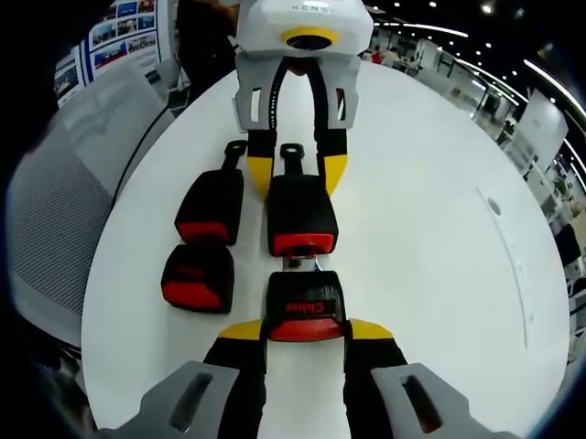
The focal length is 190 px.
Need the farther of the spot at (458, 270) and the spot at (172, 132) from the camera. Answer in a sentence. I think the spot at (172, 132).
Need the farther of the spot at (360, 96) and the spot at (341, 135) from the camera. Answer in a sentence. I think the spot at (360, 96).
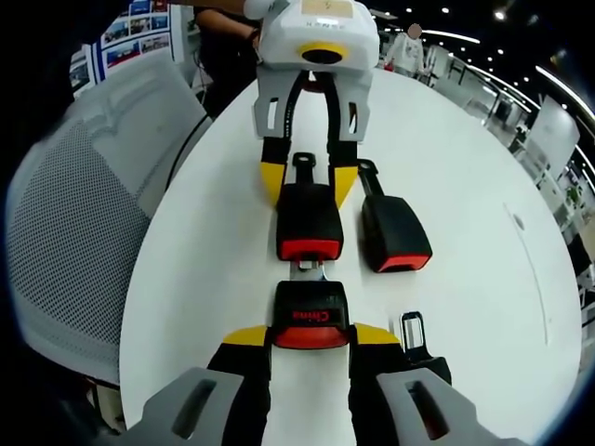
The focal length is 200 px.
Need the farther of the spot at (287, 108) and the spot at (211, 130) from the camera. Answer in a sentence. I think the spot at (211, 130).
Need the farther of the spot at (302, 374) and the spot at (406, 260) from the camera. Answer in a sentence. I think the spot at (406, 260).
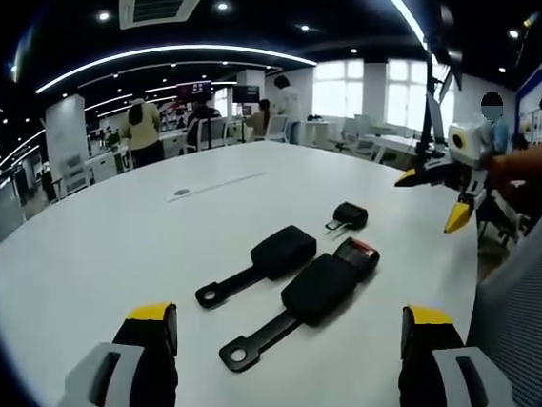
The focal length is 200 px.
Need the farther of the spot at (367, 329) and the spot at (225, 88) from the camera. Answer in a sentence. I think the spot at (225, 88).
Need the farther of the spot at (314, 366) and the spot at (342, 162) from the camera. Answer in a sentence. I think the spot at (342, 162).
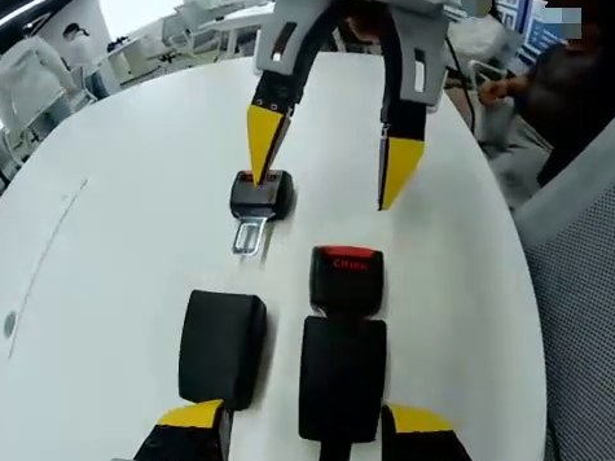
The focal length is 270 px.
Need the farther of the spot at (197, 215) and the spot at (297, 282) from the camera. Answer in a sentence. I think the spot at (197, 215).
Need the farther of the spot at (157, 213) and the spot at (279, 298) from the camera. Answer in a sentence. I think the spot at (157, 213).
